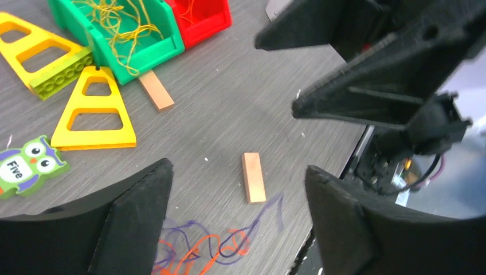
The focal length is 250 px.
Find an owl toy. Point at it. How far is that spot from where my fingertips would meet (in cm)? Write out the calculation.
Where the fingertips would meet: pixel (237, 168), depth ~ 14.9 cm
Owl toy: pixel (31, 164), depth ~ 27.8 cm
Forward = object depth - fingertip depth = 27.8 - 14.9 = 12.9 cm
Right of the fingertips ~ -23.7 cm
Down from the fingertips ~ 1.2 cm
Distance = sqrt(forward**2 + right**2 + down**2) = sqrt(12.9**2 + (-23.7)**2 + 1.2**2) = 27.0 cm
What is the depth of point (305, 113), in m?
0.159
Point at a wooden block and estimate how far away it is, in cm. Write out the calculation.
Pixel: (250, 157)
Opposite edges: (250, 152), (256, 201)
Span in the image = sqrt((256 - 250)**2 + (201 - 152)**2) = 49 px
Actual span ~ 7.4 cm
Distance from the camera = focal length * actual span / span in the image = 250 * 7.4 / 49 = 37.8 cm
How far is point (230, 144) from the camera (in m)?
0.394
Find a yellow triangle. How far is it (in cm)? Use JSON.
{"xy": [68, 140], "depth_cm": 30.3}
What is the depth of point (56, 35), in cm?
35.6
